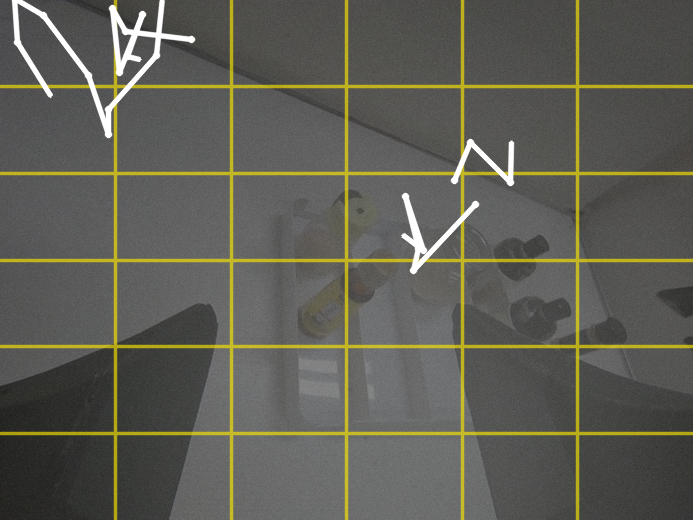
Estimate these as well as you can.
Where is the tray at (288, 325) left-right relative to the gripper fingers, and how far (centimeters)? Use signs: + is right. -5.8
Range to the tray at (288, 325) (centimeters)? 45.2
